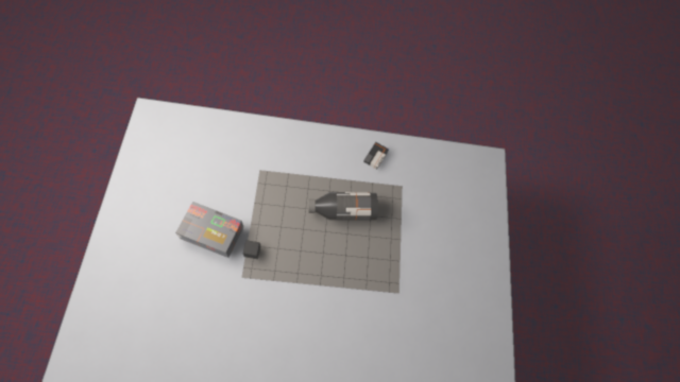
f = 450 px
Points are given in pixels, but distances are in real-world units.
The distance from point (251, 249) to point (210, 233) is 84 mm.
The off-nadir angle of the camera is 23°.
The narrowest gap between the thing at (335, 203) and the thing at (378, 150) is 73 mm.
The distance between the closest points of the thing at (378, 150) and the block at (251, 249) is 295 mm.
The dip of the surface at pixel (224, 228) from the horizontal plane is 0°.
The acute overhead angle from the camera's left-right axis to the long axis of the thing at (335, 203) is 1°.
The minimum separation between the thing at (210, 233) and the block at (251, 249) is 22 mm.
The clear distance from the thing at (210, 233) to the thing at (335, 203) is 134 mm.
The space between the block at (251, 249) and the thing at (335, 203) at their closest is 115 mm.
